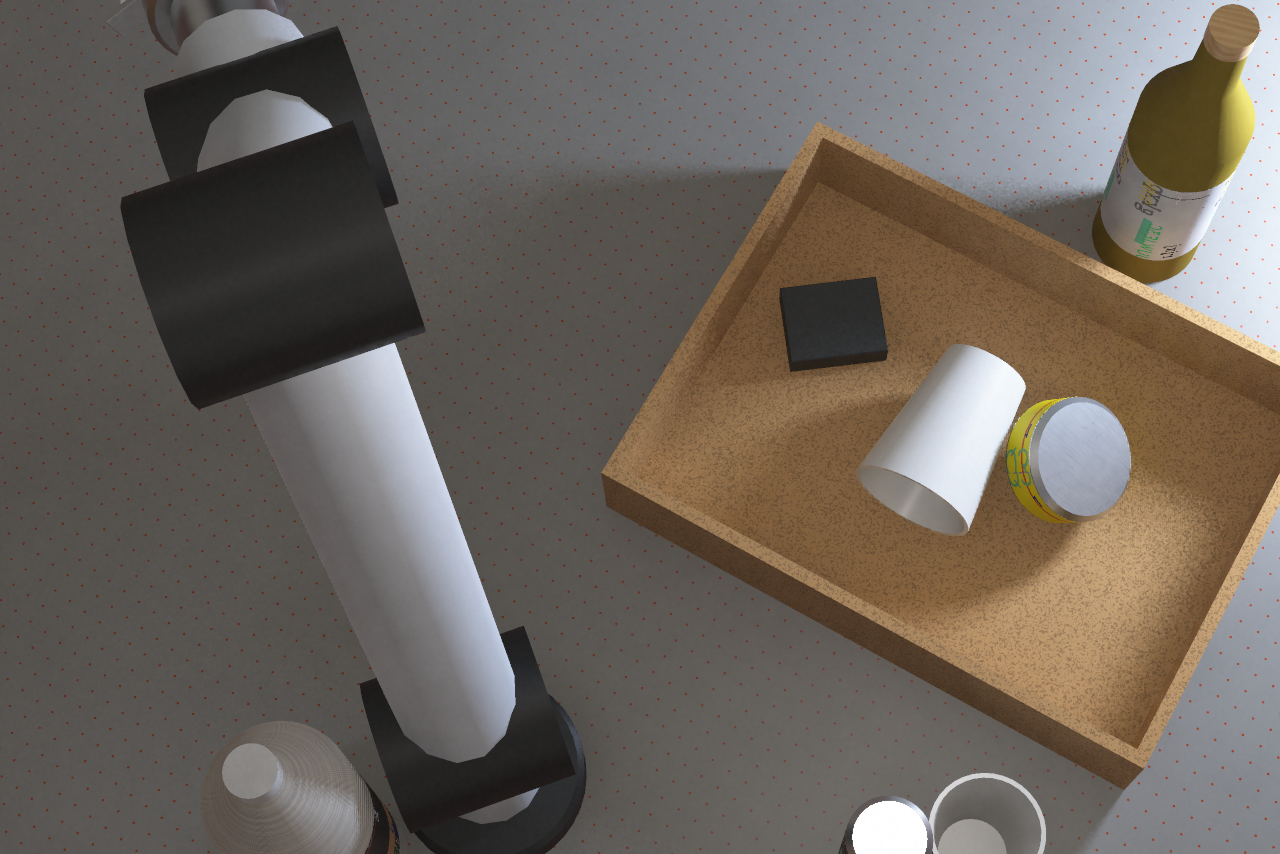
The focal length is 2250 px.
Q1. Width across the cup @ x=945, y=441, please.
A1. 0.07 m

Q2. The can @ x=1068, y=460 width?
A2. 0.09 m

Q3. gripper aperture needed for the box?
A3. 0.07 m

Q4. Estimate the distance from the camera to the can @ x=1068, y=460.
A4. 1.51 m

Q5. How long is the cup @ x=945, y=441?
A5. 0.13 m

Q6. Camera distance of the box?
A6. 1.59 m

